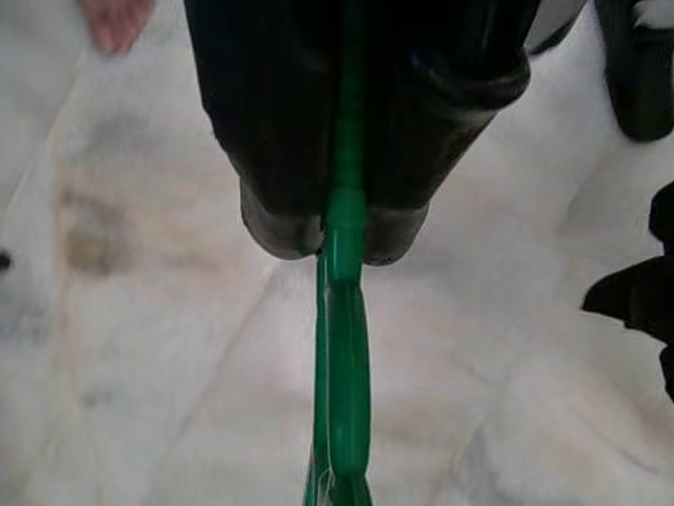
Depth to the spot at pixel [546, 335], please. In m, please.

0.633

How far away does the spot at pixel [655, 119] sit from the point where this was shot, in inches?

23.9

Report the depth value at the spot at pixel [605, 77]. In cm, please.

61.8

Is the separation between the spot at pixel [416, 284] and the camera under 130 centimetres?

yes

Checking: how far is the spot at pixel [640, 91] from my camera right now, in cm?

59.8

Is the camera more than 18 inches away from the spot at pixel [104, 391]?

yes

